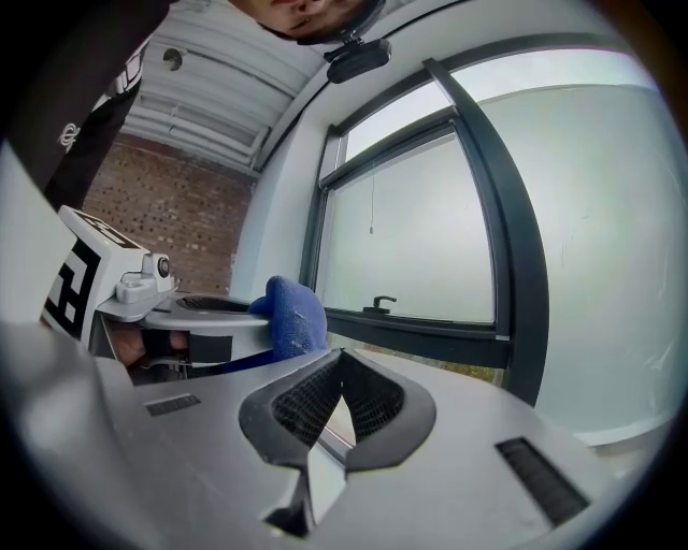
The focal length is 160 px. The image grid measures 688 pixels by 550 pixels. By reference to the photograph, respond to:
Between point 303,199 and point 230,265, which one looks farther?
point 230,265

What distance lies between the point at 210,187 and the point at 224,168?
0.963 feet

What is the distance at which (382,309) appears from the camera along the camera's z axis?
1.827ft

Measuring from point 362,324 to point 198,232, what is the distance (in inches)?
73.09

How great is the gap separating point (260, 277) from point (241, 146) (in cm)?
158.1

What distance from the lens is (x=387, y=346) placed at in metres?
0.503

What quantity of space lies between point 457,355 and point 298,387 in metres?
0.454

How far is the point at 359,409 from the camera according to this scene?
0.080 m

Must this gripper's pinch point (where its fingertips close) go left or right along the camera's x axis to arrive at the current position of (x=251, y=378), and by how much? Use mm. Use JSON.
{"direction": "left", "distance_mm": 36}

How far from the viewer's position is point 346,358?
9.6 centimetres

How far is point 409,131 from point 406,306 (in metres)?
0.694

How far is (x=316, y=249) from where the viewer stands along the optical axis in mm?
865

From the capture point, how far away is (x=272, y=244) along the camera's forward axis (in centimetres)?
82.2

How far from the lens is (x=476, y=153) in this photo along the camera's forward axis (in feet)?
1.140

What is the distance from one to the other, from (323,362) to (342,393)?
0.117 ft

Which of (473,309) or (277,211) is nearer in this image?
(473,309)

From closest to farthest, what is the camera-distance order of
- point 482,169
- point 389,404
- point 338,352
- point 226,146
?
point 389,404 → point 338,352 → point 482,169 → point 226,146

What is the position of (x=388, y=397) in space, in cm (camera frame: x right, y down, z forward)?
(2.0, 5.9, 6.3)

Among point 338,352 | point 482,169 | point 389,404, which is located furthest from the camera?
point 482,169

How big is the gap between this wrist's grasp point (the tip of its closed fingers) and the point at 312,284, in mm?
767

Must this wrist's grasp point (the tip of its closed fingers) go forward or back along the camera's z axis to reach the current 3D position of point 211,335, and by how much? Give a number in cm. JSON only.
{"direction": "back", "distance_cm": 3.1}

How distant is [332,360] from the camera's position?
0.092m

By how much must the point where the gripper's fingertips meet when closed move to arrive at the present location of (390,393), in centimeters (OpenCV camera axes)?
(2.8, 0.3, -4.3)

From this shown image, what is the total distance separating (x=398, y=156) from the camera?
59.6cm

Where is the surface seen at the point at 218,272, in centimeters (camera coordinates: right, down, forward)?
(-133.6, 1.1, 146.0)

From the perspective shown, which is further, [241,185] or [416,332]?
[241,185]

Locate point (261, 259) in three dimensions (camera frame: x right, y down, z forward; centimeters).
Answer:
(-43.3, -6.1, 78.2)
